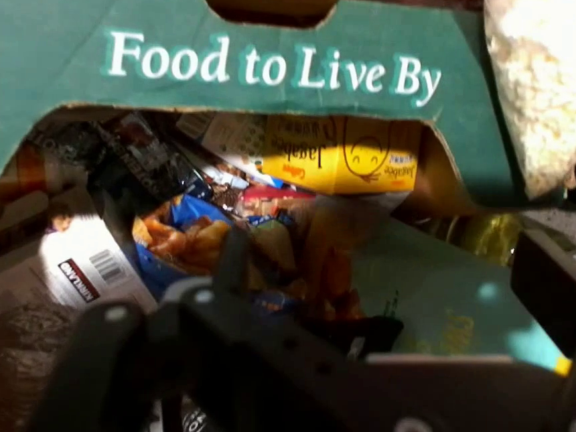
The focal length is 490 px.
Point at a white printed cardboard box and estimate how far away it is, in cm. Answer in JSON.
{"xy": [46, 256], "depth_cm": 39.5}
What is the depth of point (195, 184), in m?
0.484
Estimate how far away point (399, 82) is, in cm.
24.6
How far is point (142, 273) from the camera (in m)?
0.425
